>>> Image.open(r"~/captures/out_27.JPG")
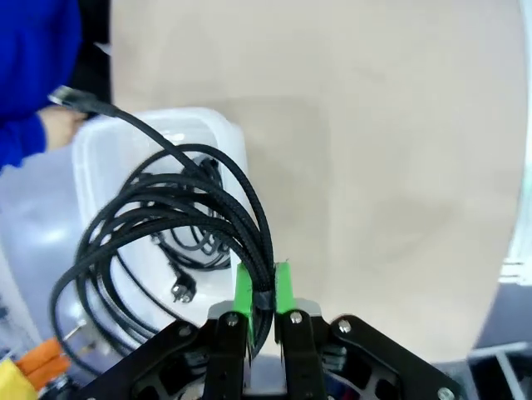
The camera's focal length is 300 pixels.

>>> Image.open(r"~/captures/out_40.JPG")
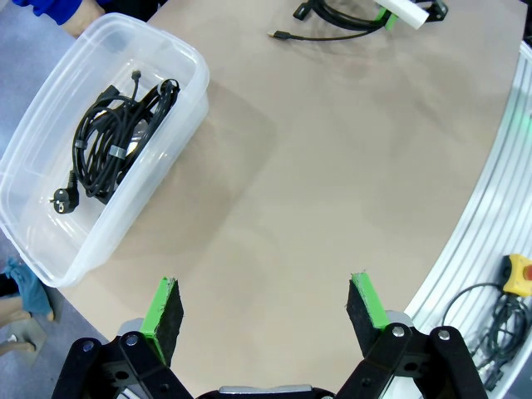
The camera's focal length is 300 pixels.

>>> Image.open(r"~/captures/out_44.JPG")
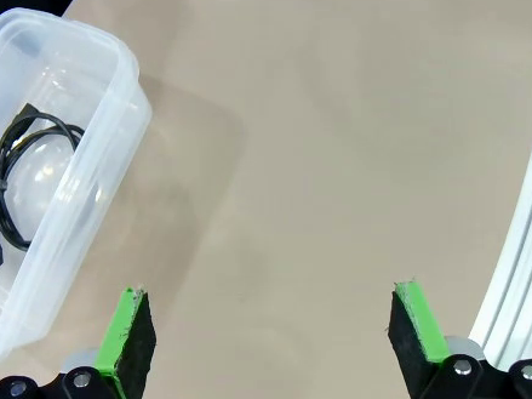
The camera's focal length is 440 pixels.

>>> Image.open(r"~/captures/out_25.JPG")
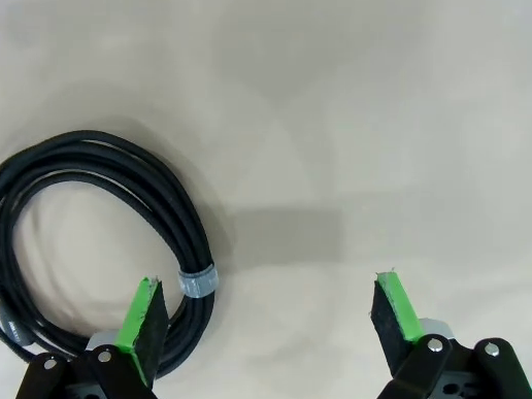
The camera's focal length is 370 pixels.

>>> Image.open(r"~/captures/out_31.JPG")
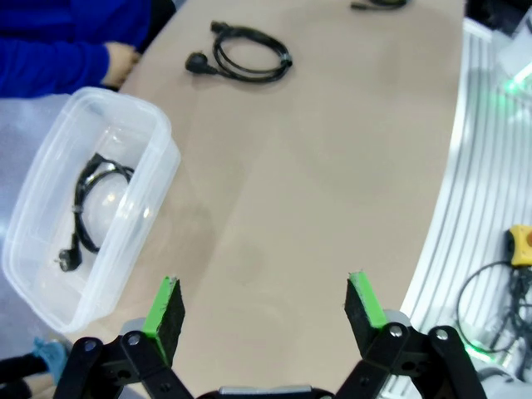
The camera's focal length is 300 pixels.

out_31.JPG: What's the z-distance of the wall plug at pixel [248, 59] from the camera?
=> About 492 mm
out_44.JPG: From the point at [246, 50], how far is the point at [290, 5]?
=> About 77 mm
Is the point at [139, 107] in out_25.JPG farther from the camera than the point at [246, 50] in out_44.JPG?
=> No
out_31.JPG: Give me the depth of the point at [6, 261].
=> About 348 mm
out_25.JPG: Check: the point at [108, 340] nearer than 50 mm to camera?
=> No
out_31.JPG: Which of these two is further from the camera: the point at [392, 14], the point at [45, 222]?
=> The point at [392, 14]
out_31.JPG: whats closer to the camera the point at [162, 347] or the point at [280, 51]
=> The point at [162, 347]
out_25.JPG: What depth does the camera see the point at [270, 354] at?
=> About 195 mm
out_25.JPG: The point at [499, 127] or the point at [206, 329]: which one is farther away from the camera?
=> The point at [206, 329]
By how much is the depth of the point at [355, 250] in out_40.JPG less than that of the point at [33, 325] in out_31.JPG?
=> 979 mm
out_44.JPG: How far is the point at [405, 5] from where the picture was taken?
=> About 453 mm
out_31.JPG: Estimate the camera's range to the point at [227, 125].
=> About 466 mm
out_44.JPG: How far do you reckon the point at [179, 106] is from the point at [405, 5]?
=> About 280 mm
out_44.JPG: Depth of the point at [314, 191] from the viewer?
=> About 424 mm
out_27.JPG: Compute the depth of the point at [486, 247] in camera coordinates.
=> About 345 mm
